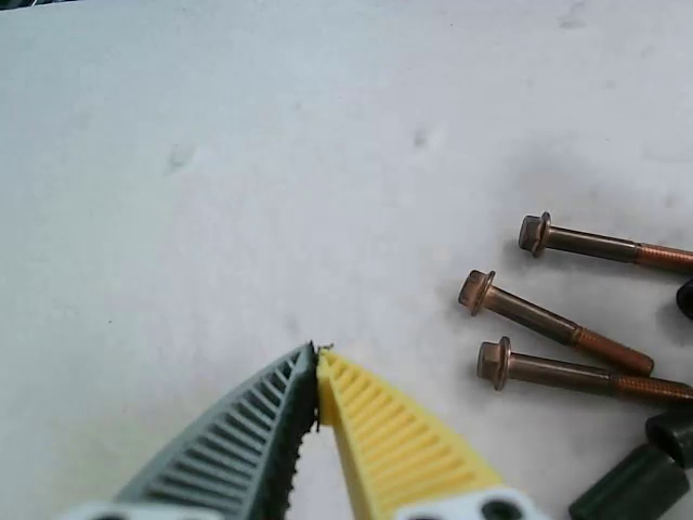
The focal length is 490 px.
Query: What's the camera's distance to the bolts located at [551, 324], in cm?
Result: 19 centimeters
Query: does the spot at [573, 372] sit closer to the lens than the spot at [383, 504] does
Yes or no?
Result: No
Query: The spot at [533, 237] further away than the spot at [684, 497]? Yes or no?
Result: Yes
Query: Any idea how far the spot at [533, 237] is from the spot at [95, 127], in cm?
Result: 28 centimeters
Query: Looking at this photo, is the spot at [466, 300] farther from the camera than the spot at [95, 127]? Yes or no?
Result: No
